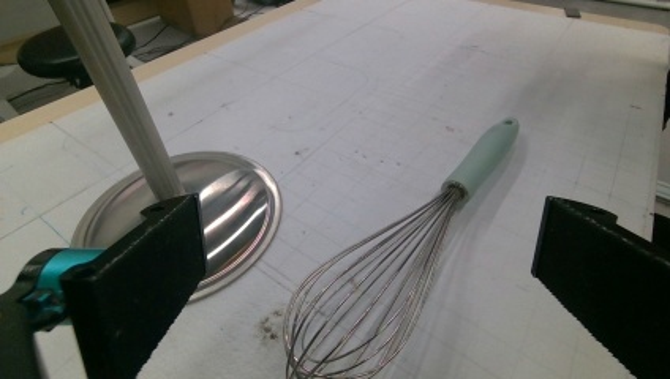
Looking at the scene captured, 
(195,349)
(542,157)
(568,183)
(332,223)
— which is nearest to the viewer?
(195,349)

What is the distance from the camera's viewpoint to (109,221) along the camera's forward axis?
24.8 centimetres

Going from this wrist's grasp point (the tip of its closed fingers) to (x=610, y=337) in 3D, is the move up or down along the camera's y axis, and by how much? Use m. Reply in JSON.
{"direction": "down", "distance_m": 0.022}

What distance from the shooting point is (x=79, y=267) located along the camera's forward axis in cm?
6.0

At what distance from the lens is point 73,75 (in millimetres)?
948

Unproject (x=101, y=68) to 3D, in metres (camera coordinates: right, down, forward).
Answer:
(-0.115, -0.060, 0.168)

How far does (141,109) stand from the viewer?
7.47 inches

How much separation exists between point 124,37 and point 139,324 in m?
1.255

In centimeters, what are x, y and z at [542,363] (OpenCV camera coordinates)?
(10.9, 9.2, 17.9)

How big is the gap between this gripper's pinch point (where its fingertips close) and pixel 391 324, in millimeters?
110

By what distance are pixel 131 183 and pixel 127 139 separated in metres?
0.088

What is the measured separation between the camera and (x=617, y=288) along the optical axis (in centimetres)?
6.7

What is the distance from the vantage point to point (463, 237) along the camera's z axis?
0.779 feet

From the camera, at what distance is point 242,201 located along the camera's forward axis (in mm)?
259

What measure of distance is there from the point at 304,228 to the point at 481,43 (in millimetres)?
384

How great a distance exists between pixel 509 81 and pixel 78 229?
43.8 centimetres

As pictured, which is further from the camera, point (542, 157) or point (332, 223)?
point (542, 157)

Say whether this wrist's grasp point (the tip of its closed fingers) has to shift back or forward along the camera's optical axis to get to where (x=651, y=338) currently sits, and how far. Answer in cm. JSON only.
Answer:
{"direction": "back", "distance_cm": 5.3}

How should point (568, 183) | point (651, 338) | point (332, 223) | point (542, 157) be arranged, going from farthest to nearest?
point (542, 157) > point (568, 183) > point (332, 223) > point (651, 338)

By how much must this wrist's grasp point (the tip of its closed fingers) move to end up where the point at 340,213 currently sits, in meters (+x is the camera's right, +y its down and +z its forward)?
(-0.006, 0.011, 0.141)

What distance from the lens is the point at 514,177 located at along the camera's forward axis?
27.9 centimetres

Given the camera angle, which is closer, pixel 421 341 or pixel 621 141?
pixel 421 341

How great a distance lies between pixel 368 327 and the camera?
195 millimetres

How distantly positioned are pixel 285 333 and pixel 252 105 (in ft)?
0.820

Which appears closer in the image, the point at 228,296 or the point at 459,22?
the point at 228,296

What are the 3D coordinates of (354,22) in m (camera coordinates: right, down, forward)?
(0.030, -0.257, 0.525)

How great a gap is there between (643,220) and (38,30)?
6.704 feet
